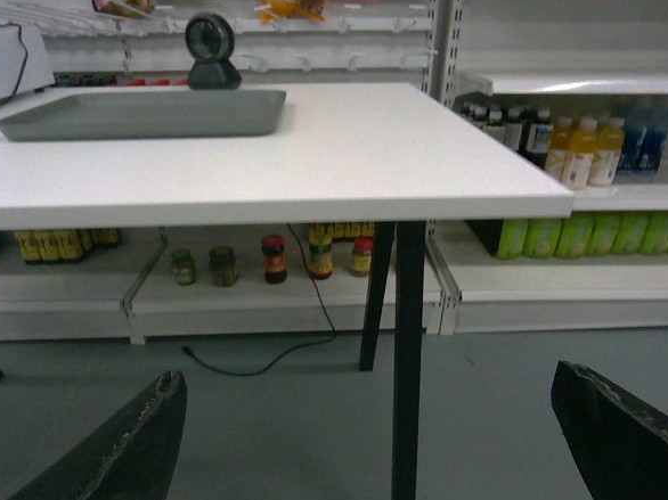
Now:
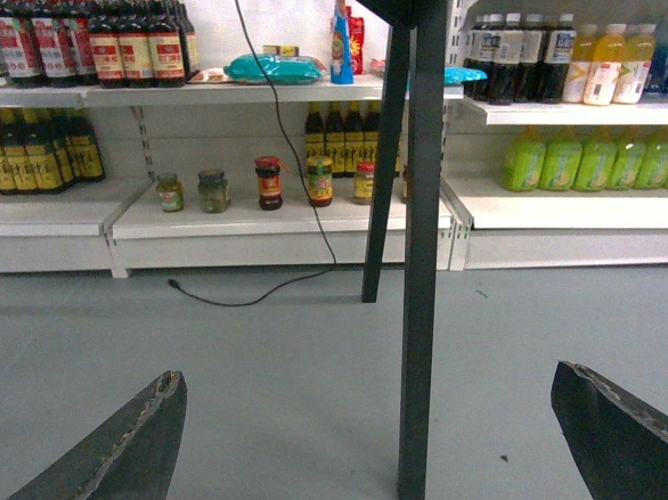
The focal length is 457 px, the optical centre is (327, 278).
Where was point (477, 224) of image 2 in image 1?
[464, 296]
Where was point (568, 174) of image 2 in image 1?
[549, 244]
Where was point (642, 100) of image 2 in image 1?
[615, 180]
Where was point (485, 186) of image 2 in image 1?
[473, 252]
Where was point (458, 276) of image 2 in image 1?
[448, 340]
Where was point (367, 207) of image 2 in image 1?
[365, 279]
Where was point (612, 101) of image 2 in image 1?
[588, 183]
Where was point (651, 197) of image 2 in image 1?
[627, 263]
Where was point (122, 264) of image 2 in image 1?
[140, 332]
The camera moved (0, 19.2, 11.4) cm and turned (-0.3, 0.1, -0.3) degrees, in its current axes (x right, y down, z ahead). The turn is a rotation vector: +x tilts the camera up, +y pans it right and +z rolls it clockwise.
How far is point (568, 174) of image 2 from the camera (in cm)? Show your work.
Match in image 1: (549, 244)
Lens distortion: small
Without the rotation = (549, 244) rotated by (0.3, -0.1, 0.3) degrees = (548, 243)
Parallax in y = 243 − 174 = 69 px
Pixels from centre = 243 − 278 = -35 px
Depth = (focal length × move down − pixels from centre × move ahead) / parallax = (457 × 19.2 − (-35) × 11.4) / 69 = (8774.4 − (-399)) / 69 = 9173.4 / 69 = 132.9 cm
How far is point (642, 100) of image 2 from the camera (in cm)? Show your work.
Match in image 1: (615, 180)
Lens distortion: small
Without the rotation = (615, 180) rotated by (0.3, -0.1, 0.3) degrees = (615, 179)
Parallax in y = 179 − 100 = 79 px
Pixels from centre = 179 − 278 = -99 px
Depth = (focal length × move down − pixels from centre × move ahead) / parallax = (457 × 19.2 − (-99) × 11.4) / 79 = (8774.4 − (-1128.6)) / 79 = 9903 / 79 = 125.4 cm
